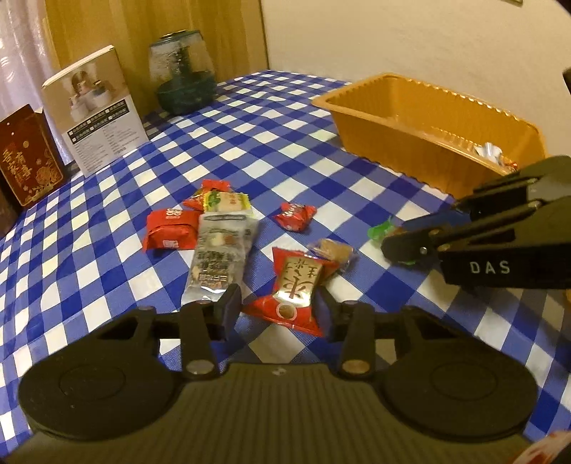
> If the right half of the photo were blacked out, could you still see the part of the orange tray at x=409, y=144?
no
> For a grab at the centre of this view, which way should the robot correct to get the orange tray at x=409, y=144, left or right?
right
